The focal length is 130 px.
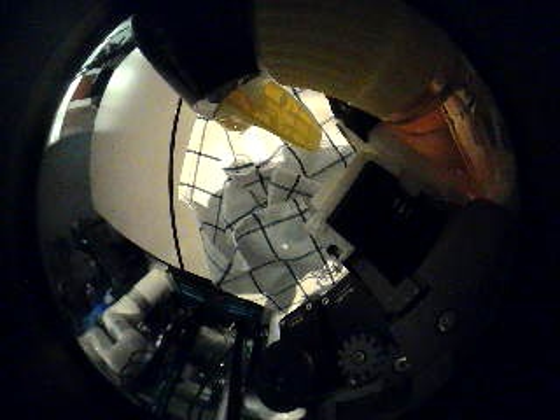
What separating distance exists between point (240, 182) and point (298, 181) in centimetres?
7.3

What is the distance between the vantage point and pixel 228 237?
19.4 centimetres

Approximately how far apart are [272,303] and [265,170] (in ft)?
0.71

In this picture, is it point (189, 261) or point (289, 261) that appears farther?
point (189, 261)

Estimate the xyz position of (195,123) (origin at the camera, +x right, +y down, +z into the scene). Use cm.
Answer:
(-13.7, -13.7, 17.4)

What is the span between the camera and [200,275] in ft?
0.85

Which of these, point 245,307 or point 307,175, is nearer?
point 307,175

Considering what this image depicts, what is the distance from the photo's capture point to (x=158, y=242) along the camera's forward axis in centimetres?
25.0

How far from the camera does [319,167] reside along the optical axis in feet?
0.55

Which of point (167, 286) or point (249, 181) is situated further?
point (167, 286)

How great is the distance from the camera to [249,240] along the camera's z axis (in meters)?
0.18

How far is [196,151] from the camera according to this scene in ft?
0.60

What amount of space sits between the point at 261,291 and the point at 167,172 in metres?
0.27

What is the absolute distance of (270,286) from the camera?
18.4 cm

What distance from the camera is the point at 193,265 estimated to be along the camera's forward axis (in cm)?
25.4

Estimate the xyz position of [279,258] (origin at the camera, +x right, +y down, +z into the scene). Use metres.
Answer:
(0.001, 0.070, 0.177)

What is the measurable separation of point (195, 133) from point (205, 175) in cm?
7.4

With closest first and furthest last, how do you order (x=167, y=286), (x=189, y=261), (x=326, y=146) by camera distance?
1. (x=326, y=146)
2. (x=189, y=261)
3. (x=167, y=286)

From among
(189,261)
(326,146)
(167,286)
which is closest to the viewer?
(326,146)

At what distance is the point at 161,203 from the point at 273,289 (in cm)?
27.1

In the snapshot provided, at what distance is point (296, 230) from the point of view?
0.17 m

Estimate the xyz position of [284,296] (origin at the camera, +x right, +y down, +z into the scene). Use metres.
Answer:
(0.010, 0.149, 0.196)

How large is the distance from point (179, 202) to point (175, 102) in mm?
197
